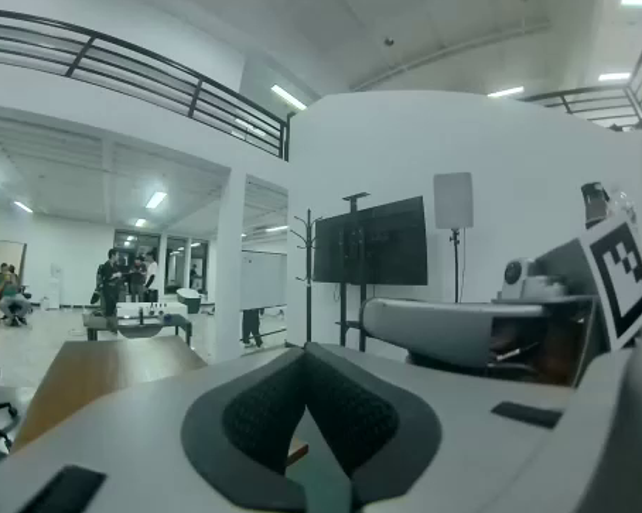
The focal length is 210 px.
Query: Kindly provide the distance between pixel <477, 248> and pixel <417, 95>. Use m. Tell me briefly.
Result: They're about 1.82 m apart.
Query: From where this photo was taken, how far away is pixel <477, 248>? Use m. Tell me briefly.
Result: That's 1.66 m.
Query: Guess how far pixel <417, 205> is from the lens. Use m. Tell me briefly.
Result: Close to 1.65 m.
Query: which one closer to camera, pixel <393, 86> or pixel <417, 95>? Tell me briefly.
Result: Pixel <417, 95>, it seems.
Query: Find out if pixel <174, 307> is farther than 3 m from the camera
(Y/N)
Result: Y.
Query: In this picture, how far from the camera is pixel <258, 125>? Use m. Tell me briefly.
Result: The camera is 3.14 m from pixel <258, 125>.
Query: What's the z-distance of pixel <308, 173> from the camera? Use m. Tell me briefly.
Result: I'd say 2.93 m.
